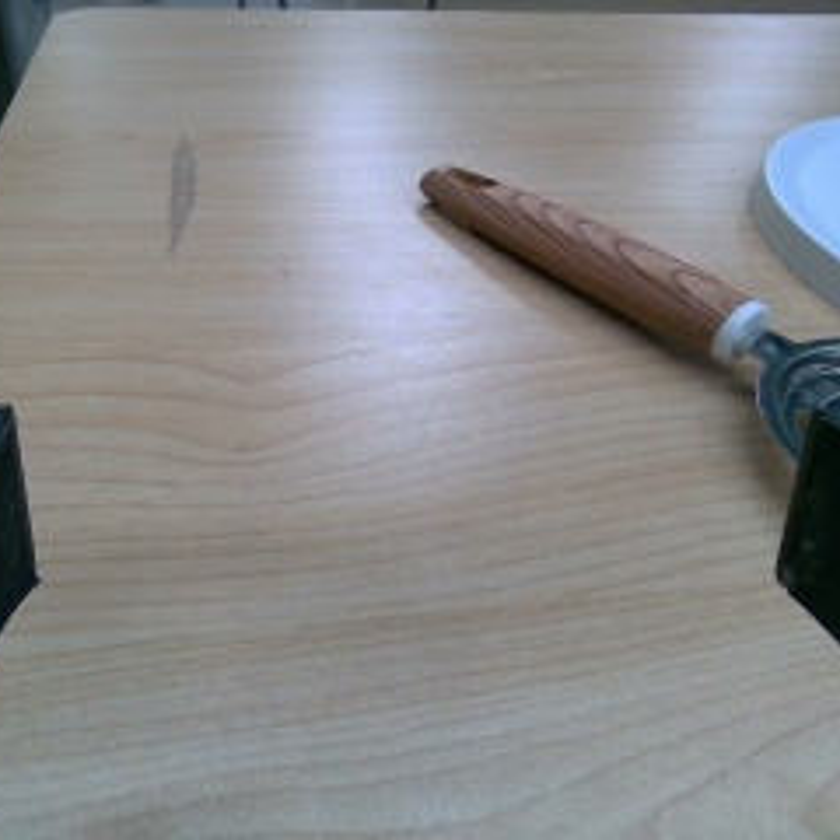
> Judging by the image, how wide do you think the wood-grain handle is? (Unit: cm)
About 1.9 centimetres.
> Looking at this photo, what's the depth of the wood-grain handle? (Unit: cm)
About 20.5 centimetres.
